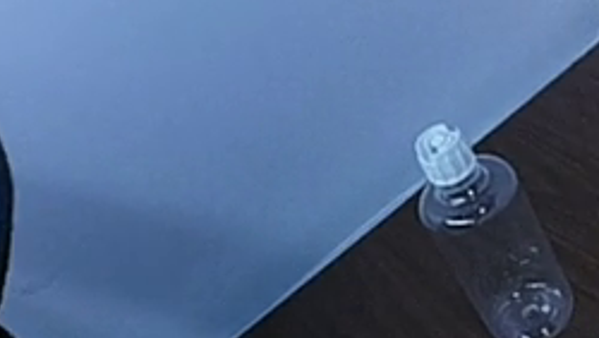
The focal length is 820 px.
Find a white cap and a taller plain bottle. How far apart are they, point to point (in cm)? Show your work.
White cap: at (444, 154), depth ≈ 49.5 cm
Taller plain bottle: at (478, 212), depth ≈ 50.9 cm
Offset across the image ≈ 4.2 cm
Depth offset = 50.9 - 49.5 = 1.4 cm
Total distance = sqrt(offset across the image^2 + depth offset^2) = sqrt(4.2^2 + 1.4^2) = 4.4 cm
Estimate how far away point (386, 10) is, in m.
0.768
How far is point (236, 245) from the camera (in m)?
0.776
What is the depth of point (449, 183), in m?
0.501
